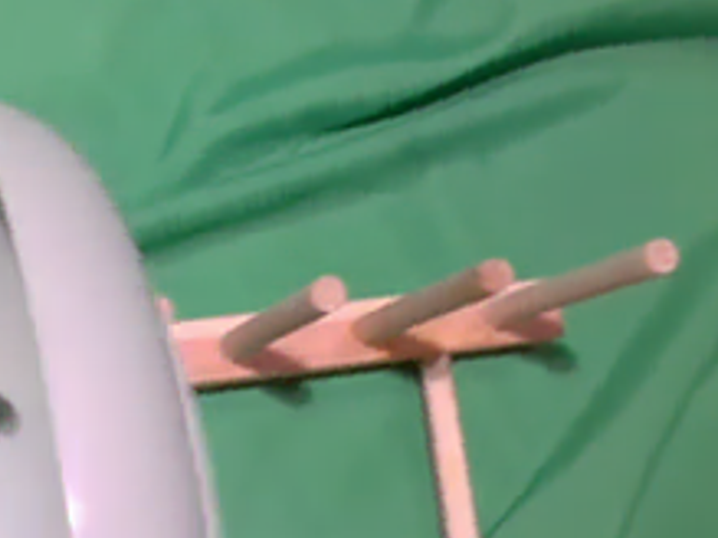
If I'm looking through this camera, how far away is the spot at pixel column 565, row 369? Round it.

48 centimeters

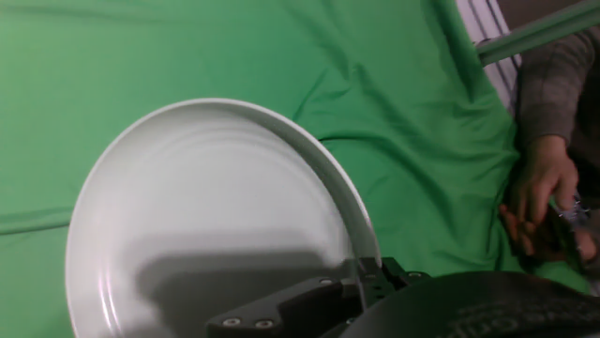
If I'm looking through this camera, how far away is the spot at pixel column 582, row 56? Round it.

73 centimeters

